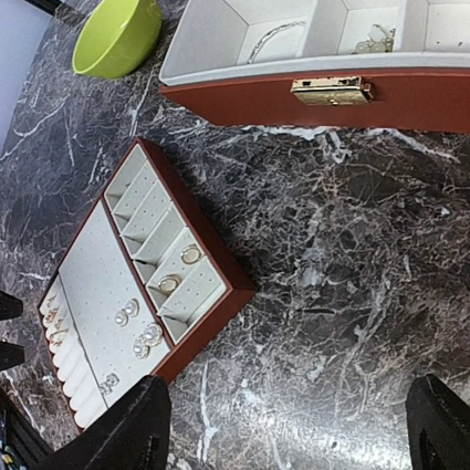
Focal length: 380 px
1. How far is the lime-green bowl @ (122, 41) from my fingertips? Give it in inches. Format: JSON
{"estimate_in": 12.4}
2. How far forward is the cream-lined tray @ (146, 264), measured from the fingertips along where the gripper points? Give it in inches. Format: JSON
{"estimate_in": 5.5}
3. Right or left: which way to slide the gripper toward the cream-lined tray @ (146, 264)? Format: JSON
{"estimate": "left"}
